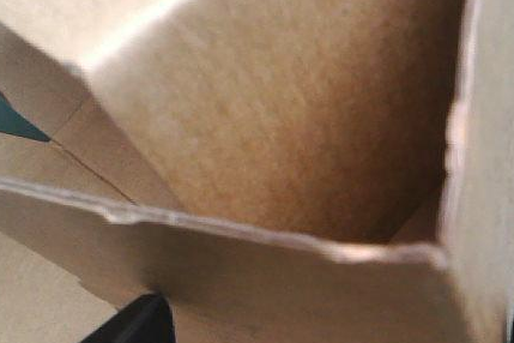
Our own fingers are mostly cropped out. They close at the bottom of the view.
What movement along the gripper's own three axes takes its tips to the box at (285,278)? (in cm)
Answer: left 0.8 centimeters / up 2.8 centimeters / back 2.5 centimeters
